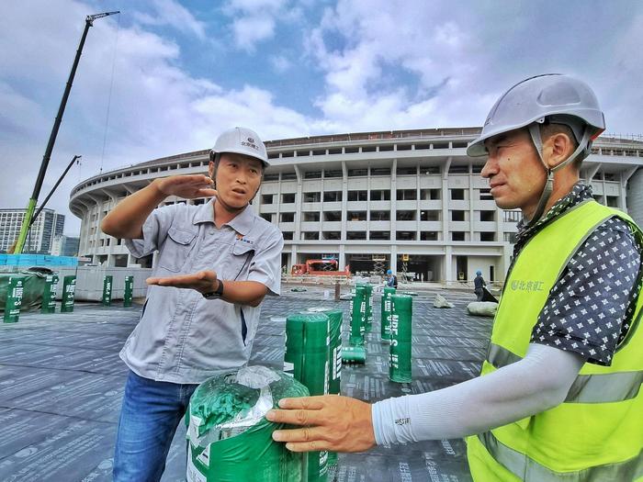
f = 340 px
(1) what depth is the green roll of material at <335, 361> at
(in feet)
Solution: 6.3
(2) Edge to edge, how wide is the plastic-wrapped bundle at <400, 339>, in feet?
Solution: 0.7
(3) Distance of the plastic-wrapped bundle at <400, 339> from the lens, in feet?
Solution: 12.9
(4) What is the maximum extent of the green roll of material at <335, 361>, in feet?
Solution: 2.8
